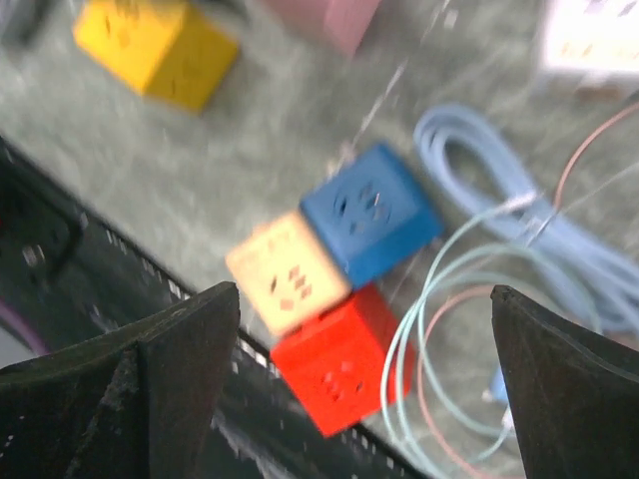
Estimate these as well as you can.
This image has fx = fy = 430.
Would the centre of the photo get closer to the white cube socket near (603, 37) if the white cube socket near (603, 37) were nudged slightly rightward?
No
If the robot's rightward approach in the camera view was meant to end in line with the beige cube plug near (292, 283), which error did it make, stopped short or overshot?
Overshot
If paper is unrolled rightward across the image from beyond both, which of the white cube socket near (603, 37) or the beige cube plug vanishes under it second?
The white cube socket
